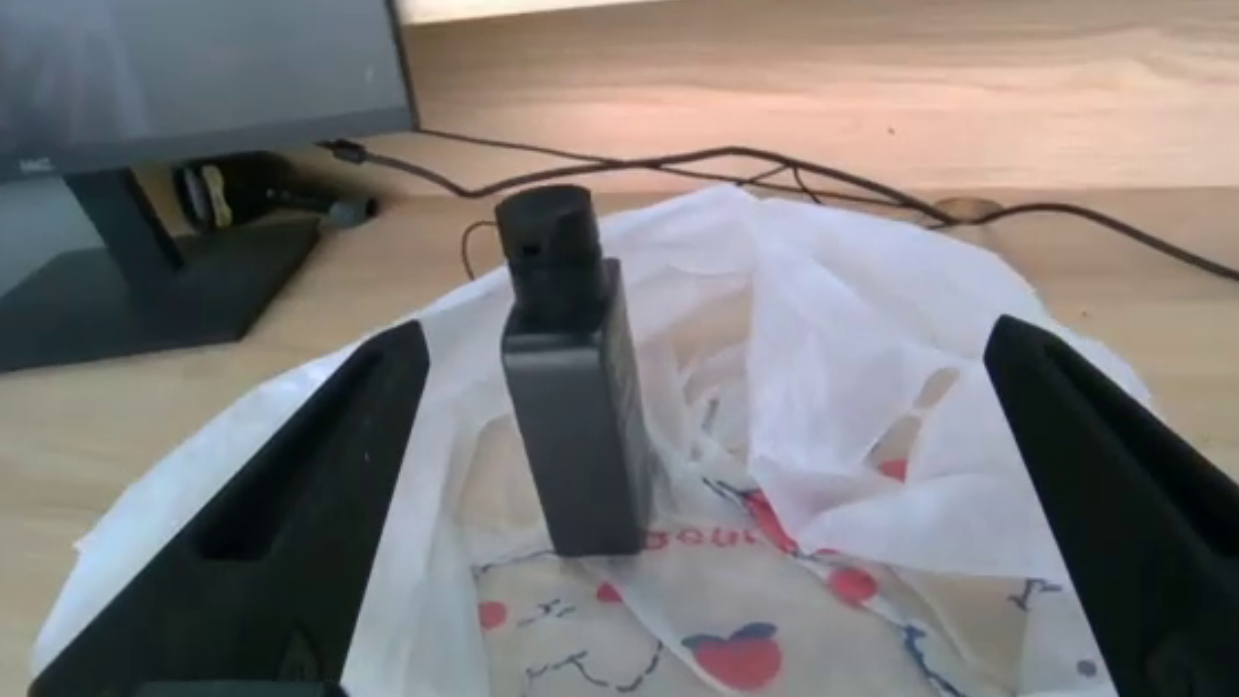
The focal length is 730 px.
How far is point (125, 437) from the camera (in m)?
0.409
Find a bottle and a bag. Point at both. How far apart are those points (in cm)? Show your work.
Bottle: at (574, 383), depth ≈ 23.8 cm
Bag: at (841, 326), depth ≈ 29.4 cm
Difference across the image ≈ 10.3 cm
Depth difference = 29.4 - 23.8 = 5.6 cm
Straight-line distance = √(difference across the image² + depth difference²) = √(10.3² + 5.6²) = 11.7 cm
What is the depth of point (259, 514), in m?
0.082
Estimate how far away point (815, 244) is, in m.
0.313
